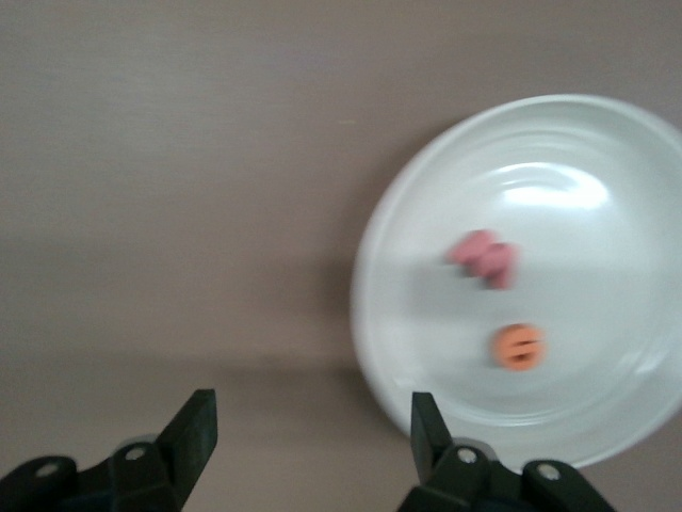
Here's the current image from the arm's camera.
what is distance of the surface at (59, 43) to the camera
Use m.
0.201 m

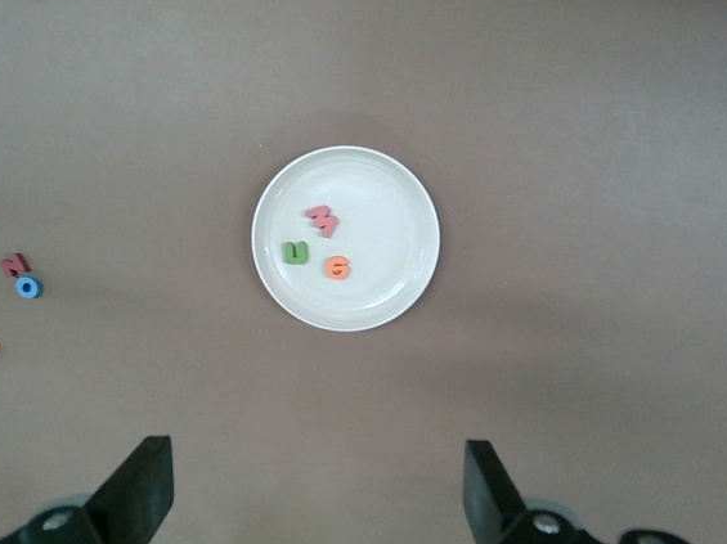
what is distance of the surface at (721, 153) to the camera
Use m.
0.526 m

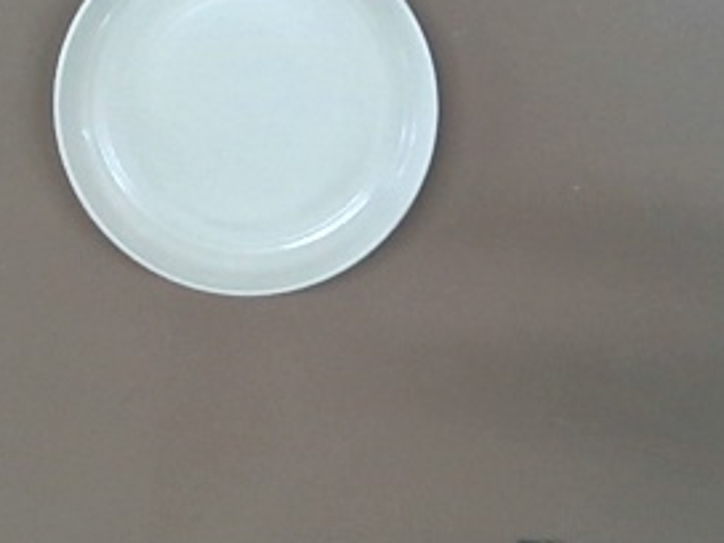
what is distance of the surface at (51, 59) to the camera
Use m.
0.538 m

